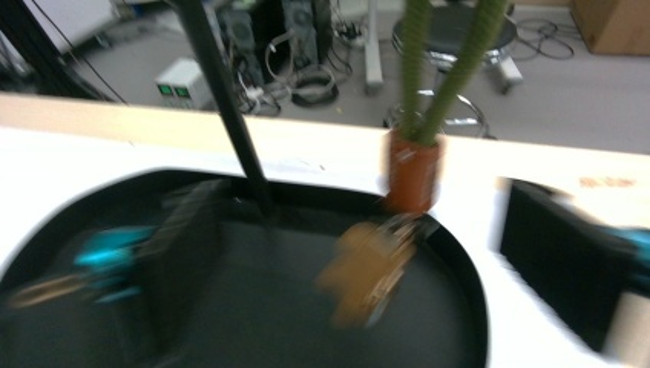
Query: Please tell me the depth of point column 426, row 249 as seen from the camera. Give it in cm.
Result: about 23.0 centimetres
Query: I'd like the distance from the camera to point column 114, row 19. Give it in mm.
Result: about 2208 millimetres
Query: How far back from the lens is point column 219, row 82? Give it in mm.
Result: about 158 millimetres
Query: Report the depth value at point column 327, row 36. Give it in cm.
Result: about 189.0 centimetres
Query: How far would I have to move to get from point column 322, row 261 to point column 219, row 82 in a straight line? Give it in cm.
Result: about 13.6 centimetres
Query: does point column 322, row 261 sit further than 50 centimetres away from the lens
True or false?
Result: false
